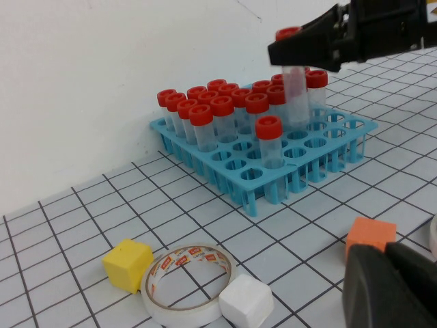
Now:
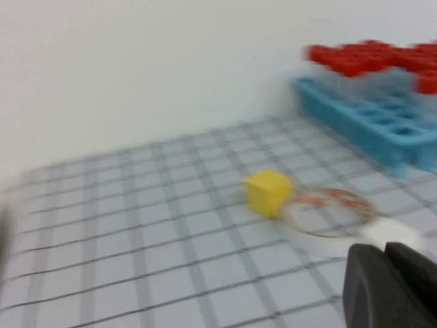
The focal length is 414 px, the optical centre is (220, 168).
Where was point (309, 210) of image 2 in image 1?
[174, 273]
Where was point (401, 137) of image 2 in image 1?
[249, 182]
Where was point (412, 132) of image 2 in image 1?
[259, 173]
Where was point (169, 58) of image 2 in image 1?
out of view
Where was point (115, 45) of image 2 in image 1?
out of view
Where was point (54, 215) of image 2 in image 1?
out of view
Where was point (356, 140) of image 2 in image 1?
[211, 181]
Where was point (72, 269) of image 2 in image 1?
out of view
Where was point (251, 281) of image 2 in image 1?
out of view
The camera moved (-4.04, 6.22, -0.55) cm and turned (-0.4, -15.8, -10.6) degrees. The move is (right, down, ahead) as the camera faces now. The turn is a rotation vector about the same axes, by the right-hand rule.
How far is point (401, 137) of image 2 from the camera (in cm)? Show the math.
Match in image 1: (249, 182)
Lens distortion: small
Corrected for the turn = (249, 182) rotated by (0.4, 15.8, 10.6) degrees = (365, 196)
Shift in y = 196 - 137 = 59 px
Pixels from centre = 196 - 168 = 28 px
Depth = (focal length * move down - pixels from centre * move ahead) / shift = (414 * 6.22 - 28 * (-0.55)) / 59 = (2575.08 - (-15.4)) / 59 = 2590.48 / 59 = 43.9 cm
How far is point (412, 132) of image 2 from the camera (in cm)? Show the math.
Match in image 1: (259, 173)
Lens distortion: small
Corrected for the turn = (259, 173) rotated by (0.4, 15.8, 10.6) degrees = (378, 189)
Shift in y = 189 - 132 = 57 px
Pixels from centre = 189 - 168 = 21 px
Depth = (focal length * move down - pixels from centre * move ahead) / shift = (414 * 6.22 - 21 * (-0.55)) / 57 = (2575.08 - (-11.55)) / 57 = 2586.63 / 57 = 45.4 cm
